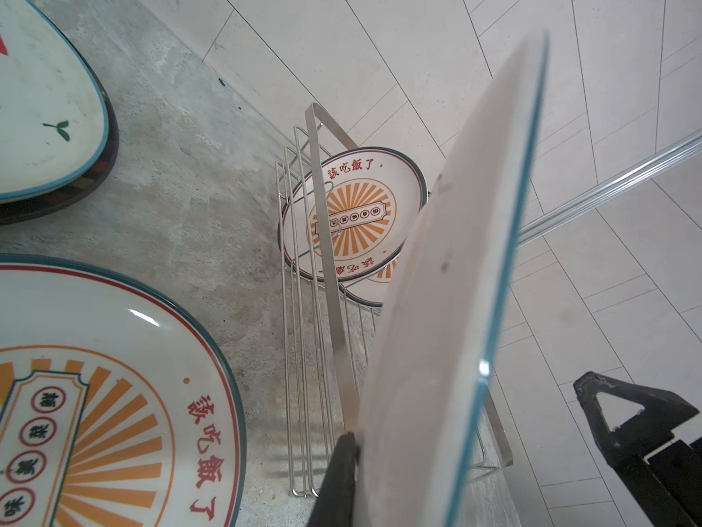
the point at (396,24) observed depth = 46.9cm
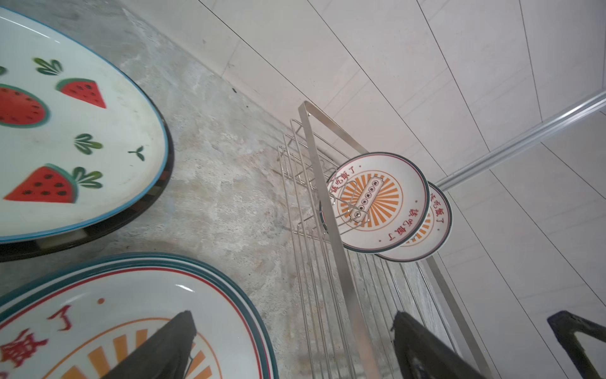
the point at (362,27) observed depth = 42.1cm
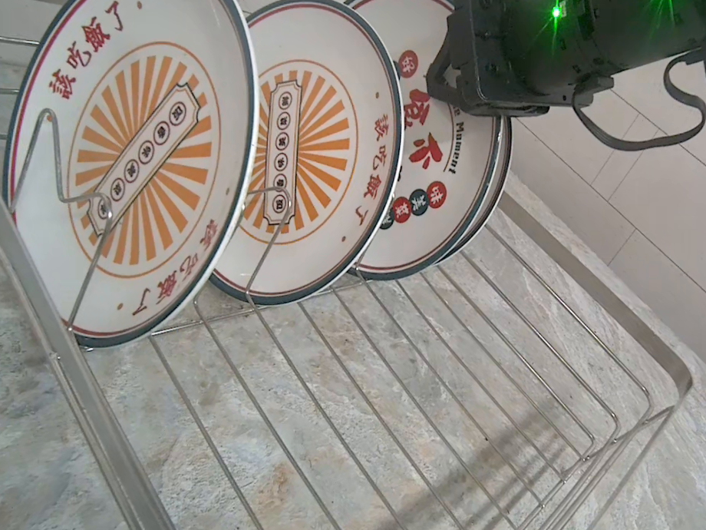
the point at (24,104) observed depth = 33.4cm
